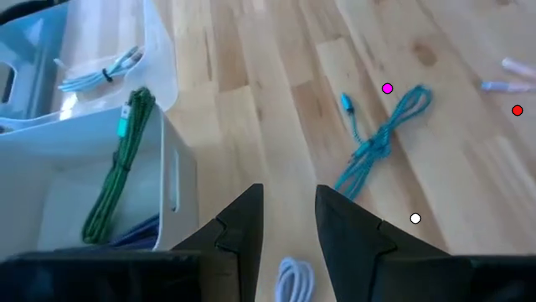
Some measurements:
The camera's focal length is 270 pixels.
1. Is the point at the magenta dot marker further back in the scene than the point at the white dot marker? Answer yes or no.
yes
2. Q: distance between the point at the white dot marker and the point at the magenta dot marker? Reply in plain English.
Measured in 3D, the distance from the point at the white dot marker to the point at the magenta dot marker is 13.6 centimetres.
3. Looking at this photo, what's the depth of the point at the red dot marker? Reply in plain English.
From where the picture was taken, the point at the red dot marker is about 25.4 centimetres away.
